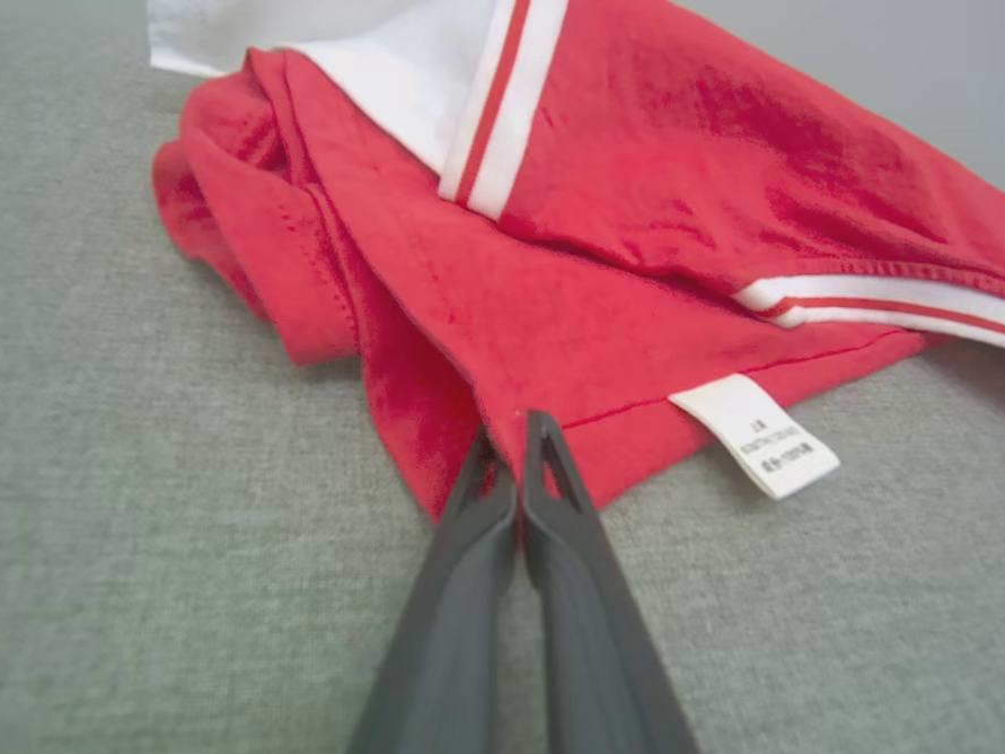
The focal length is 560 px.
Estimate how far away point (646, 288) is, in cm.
14.8
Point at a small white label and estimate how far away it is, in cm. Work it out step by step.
Pixel: (757, 435)
Edge pixels: (708, 383), (809, 484)
Size in pixels = sqrt((809 - 708)^2 + (484 - 383)^2) = 143 px
Actual size: about 3.2 cm
Distance from the camera = focal length * actual size / size in pixels = 560 * 3.2 / 143 = 12.5 cm
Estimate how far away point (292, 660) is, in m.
0.082
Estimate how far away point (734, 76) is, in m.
0.161
